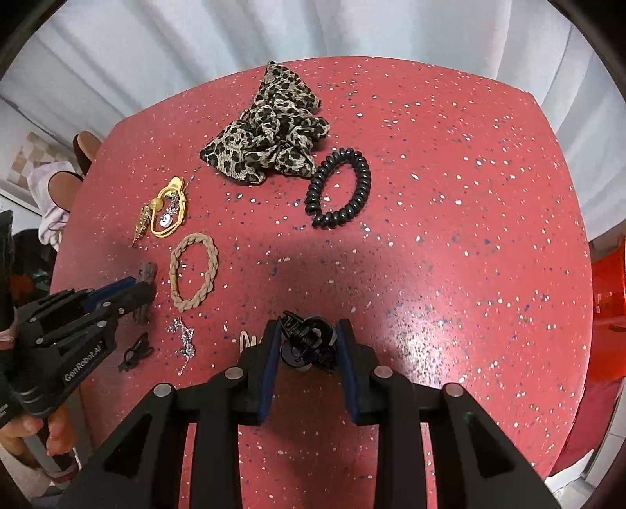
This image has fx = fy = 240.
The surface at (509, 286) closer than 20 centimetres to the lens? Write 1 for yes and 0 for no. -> 1
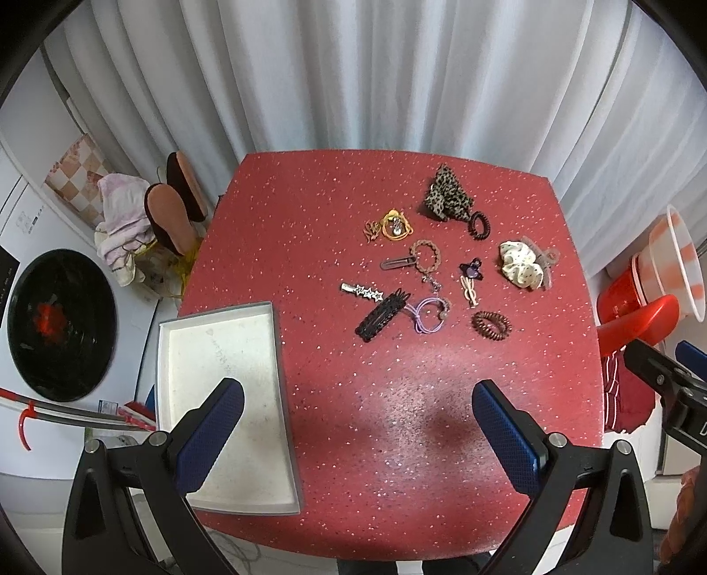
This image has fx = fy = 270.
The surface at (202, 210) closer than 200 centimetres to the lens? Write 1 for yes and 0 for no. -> 1
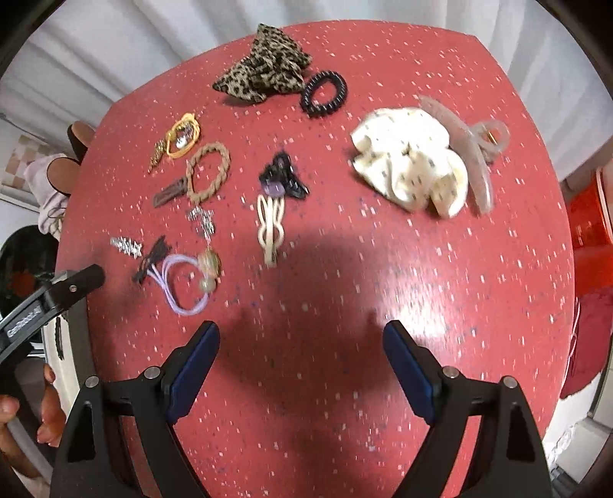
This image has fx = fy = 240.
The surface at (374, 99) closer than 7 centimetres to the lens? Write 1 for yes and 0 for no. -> 0
